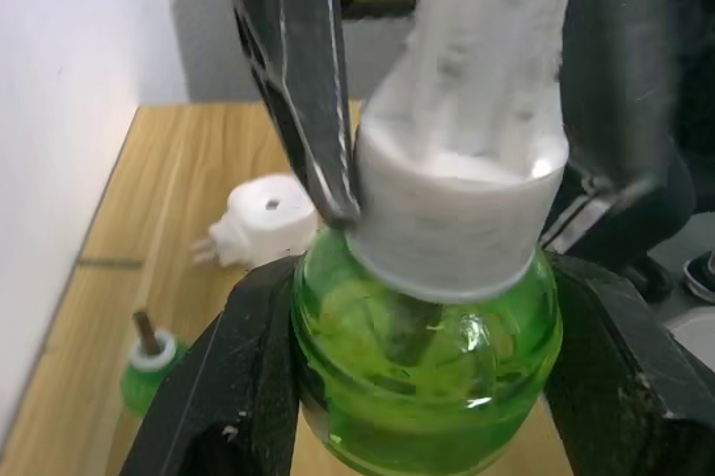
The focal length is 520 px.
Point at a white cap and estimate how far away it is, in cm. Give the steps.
Pixel: (462, 150)
Edges: (372, 99), (560, 114)
Apparent size = √((560 − 372)² + (114 − 99)²) = 189 px
Real size ≈ 2.1 cm
Distance from the camera = focal length × real size ÷ apparent size = 520 × 2.1 ÷ 189 = 5.8 cm
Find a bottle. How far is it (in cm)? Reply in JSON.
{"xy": [428, 317], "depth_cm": 6.5}
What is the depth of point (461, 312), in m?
0.065
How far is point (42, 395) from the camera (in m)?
0.281
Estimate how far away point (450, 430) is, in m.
0.070
